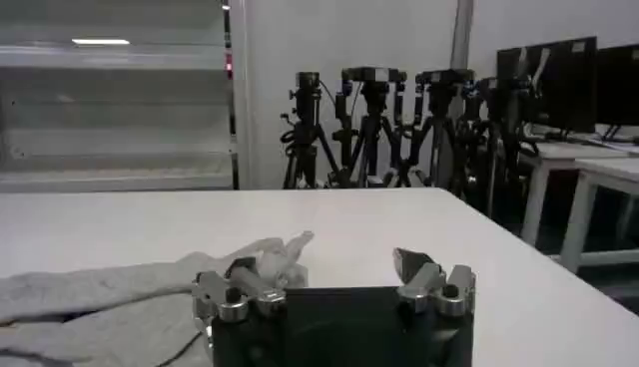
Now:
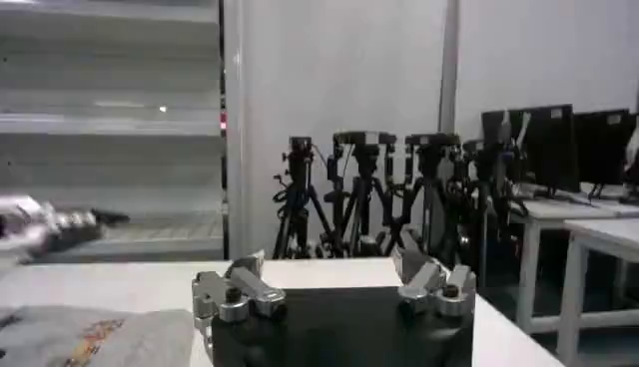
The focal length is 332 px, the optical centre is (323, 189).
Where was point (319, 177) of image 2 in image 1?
[326, 115]
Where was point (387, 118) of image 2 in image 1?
[398, 56]
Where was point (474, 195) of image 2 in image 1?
[485, 135]
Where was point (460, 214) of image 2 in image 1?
[469, 156]
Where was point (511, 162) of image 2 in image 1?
[526, 99]
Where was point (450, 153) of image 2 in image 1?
[463, 90]
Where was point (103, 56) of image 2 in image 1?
out of view
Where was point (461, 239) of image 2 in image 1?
[469, 179]
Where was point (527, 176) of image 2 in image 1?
[540, 117]
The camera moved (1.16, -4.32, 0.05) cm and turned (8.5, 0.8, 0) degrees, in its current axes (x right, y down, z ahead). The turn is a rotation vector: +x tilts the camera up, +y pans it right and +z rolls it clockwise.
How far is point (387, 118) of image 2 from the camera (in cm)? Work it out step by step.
In image 1: (398, 56)
Lens distortion: small
Corrected for the turn = (398, 56) rotated by (-8.5, -0.8, 0) degrees = (390, 111)
Parallax in y = 111 - 118 = -7 px, too small to triangulate
Depth by eye ≈ 173.6 cm
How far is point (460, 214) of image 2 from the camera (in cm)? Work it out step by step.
In image 1: (469, 156)
Lens distortion: small
Corrected for the turn = (469, 156) rotated by (-8.5, -0.8, 0) degrees = (463, 205)
Parallax in y = 205 - 214 = -9 px, too small to triangulate
Depth by eye ≈ 130.1 cm
